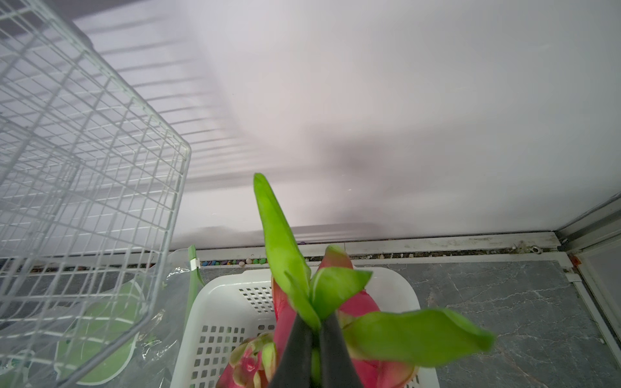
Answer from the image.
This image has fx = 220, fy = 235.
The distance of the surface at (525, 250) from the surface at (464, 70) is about 0.330 metres.
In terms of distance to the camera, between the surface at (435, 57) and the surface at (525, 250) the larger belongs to the surface at (525, 250).
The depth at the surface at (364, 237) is 0.371 metres.
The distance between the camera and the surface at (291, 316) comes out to 0.088 metres.
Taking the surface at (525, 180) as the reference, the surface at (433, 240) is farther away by 0.126 metres.
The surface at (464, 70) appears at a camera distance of 0.147 metres.
